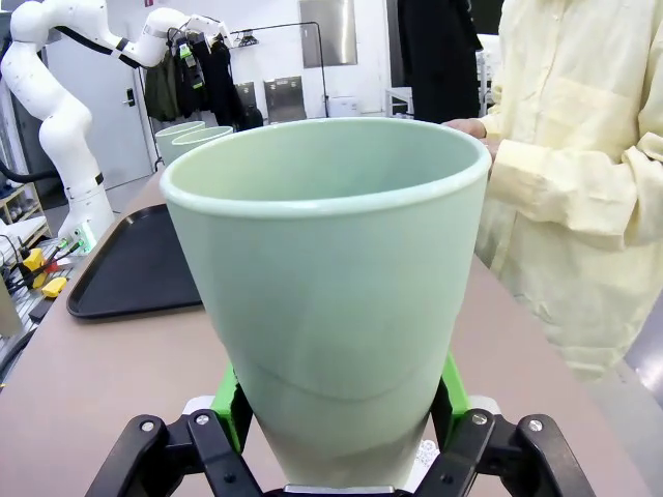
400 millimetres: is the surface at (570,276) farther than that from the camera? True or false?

True

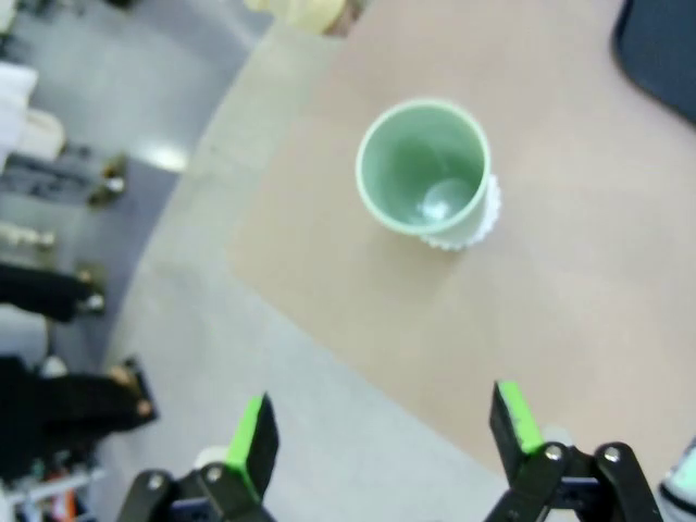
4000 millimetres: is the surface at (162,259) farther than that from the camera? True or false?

False

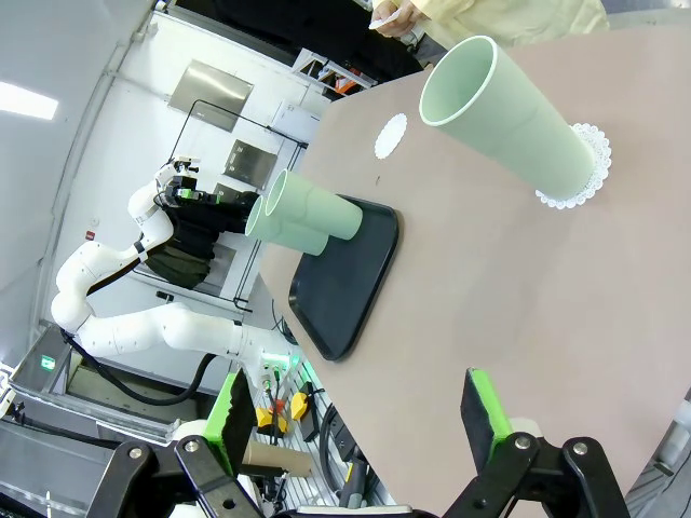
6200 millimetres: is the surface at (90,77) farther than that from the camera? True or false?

False

